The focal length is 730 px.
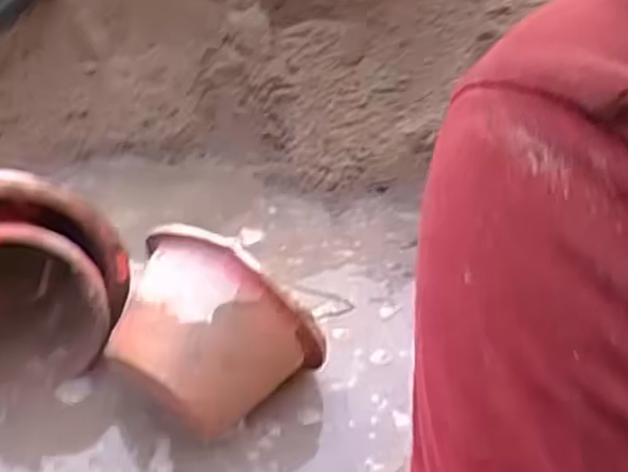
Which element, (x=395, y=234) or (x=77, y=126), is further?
(x=77, y=126)

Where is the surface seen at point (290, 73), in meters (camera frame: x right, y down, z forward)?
(-0.043, -0.298, 1.328)

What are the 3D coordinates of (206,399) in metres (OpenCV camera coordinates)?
(-0.121, 0.182, 0.830)

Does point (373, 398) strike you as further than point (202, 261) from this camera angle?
Yes

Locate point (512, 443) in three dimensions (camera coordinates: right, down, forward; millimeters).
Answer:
(37, 38, 140)

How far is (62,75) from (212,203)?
0.357 m

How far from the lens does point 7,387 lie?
927 mm

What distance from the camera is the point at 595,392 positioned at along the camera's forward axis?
0.432ft

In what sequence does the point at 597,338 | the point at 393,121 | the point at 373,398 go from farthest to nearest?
the point at 393,121
the point at 373,398
the point at 597,338

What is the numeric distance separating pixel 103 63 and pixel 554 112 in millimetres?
1300

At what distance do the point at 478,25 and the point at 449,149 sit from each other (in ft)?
3.756

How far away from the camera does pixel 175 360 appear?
0.791 m

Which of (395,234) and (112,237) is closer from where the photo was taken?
(112,237)

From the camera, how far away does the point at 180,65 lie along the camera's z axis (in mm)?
1344

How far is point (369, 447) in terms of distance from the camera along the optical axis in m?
0.881

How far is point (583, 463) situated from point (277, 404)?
800 millimetres

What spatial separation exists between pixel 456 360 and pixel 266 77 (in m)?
1.218

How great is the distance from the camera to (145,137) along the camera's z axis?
1.332m

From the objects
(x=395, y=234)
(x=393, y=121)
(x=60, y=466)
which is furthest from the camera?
(x=393, y=121)

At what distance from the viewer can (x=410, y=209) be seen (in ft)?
4.018

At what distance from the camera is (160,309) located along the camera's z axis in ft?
2.766

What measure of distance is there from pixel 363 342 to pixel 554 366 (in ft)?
2.931

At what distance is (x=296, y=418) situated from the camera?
2.989 feet
